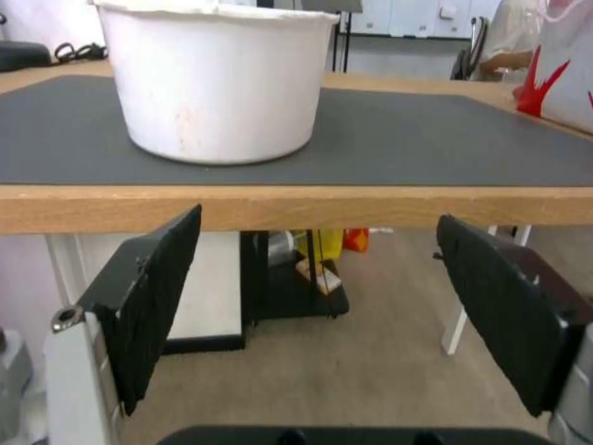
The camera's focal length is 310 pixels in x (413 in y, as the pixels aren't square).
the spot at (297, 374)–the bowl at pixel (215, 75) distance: 1005 mm.
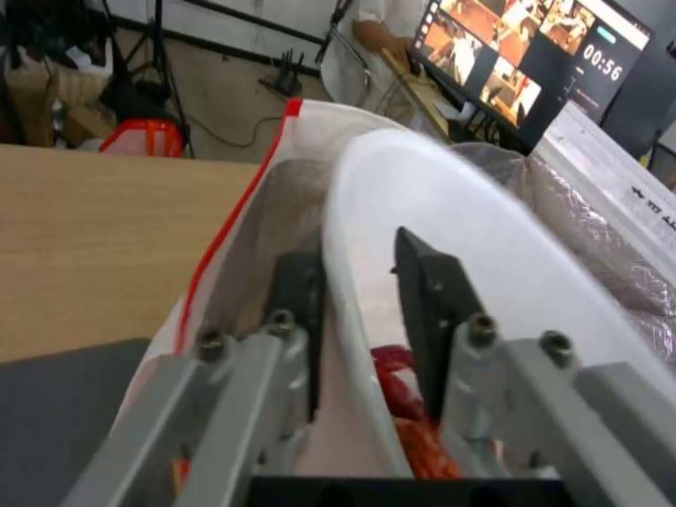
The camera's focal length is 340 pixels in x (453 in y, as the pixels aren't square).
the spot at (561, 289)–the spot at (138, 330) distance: 404 mm.
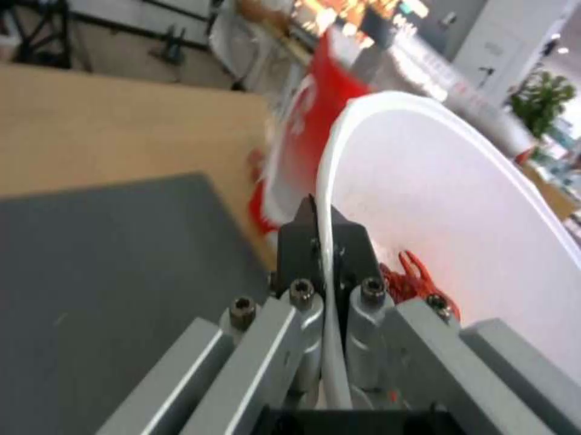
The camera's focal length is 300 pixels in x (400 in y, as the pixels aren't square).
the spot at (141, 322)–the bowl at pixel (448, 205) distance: 343 mm.
